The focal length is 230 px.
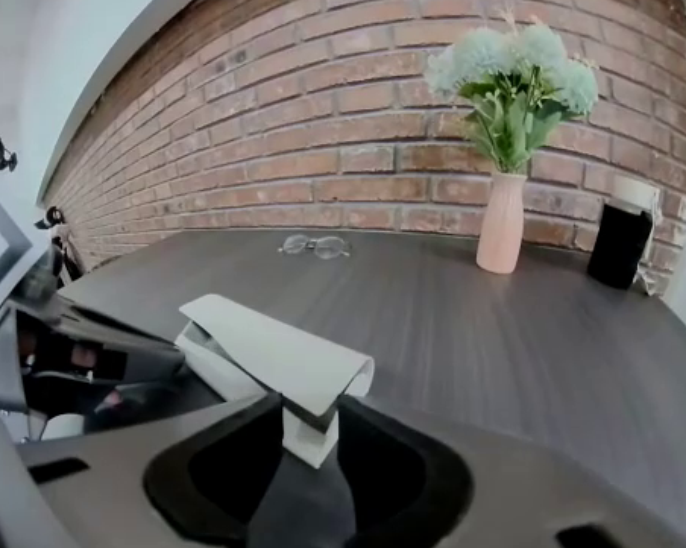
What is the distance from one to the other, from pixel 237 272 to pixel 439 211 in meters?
0.386

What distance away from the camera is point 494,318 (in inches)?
8.32

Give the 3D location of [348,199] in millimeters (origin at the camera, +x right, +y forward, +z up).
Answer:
(13, 481, 159)

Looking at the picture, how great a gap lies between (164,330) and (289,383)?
187 mm

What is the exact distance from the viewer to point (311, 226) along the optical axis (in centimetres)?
53.7

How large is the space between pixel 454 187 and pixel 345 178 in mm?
215

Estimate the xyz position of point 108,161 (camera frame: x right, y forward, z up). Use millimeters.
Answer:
(-1098, 701, 568)

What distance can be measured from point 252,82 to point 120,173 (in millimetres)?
832

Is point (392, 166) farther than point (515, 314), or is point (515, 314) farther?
point (392, 166)

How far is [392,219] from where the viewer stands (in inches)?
18.54

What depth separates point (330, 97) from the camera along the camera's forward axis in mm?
400

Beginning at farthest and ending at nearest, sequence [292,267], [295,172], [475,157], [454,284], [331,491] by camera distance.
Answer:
[295,172]
[475,157]
[292,267]
[454,284]
[331,491]

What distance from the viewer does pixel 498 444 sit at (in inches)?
2.17

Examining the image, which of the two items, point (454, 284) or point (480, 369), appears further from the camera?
point (454, 284)

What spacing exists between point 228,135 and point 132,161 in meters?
0.575

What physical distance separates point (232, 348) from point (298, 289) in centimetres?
14.8

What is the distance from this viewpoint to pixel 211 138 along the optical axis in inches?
20.18

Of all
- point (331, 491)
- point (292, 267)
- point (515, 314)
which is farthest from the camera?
point (292, 267)

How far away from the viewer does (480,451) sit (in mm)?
53

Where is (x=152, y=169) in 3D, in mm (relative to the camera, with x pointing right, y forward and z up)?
(-679, 625, 397)

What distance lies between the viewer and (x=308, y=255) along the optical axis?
0.378 m

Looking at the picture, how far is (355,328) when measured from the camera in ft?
0.685

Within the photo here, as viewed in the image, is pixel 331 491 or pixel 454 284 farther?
pixel 454 284
